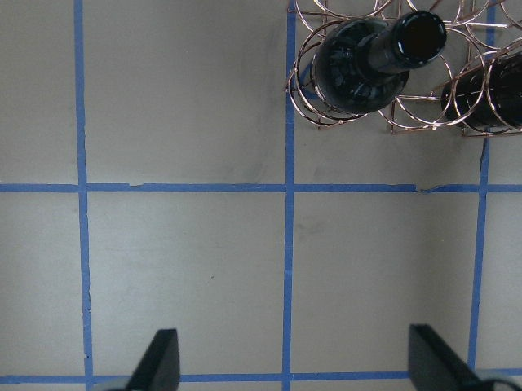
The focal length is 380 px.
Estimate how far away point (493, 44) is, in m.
0.443
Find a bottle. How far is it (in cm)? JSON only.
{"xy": [363, 61], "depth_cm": 24.3}
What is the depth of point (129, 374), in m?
0.468
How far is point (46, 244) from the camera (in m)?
0.448
